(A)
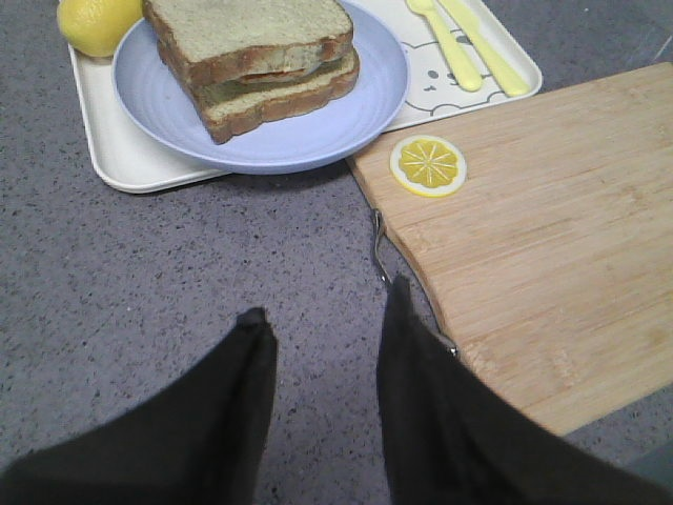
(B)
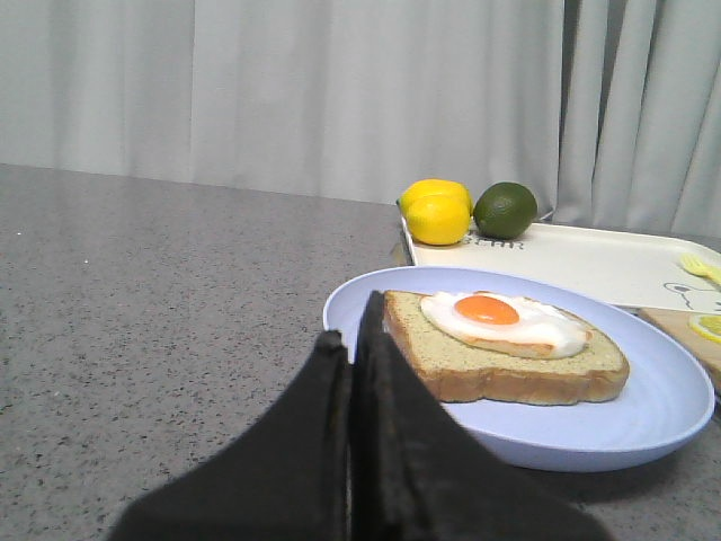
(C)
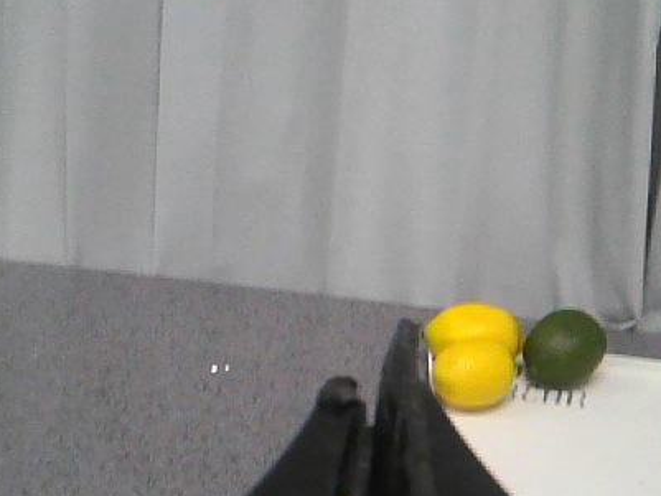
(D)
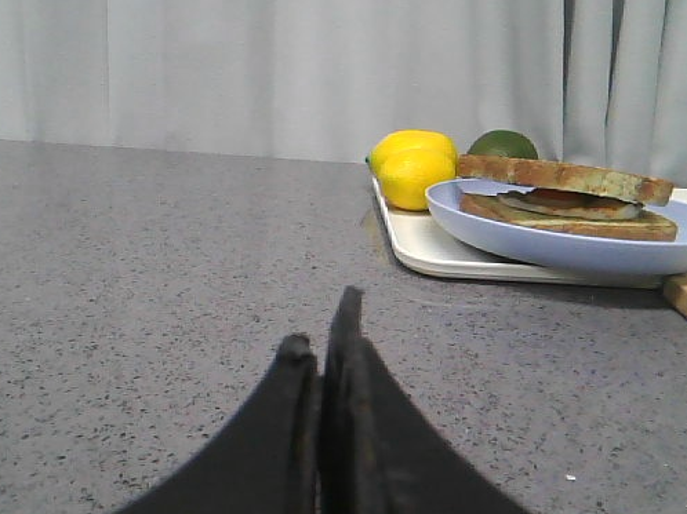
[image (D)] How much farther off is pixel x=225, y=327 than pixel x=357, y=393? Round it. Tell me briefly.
Relative to the camera, pixel x=225, y=327 is deeper than pixel x=357, y=393 by 11 in.
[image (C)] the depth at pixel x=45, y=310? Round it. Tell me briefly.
Relative to the camera, pixel x=45, y=310 sits at a depth of 31 in.
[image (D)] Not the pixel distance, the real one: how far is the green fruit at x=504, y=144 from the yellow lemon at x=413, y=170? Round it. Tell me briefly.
distance from the green fruit at x=504, y=144 to the yellow lemon at x=413, y=170 is roughly 4 in
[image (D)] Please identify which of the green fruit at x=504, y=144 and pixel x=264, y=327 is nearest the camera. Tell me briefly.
Comparing the green fruit at x=504, y=144 with pixel x=264, y=327, the nearer to the camera is pixel x=264, y=327.
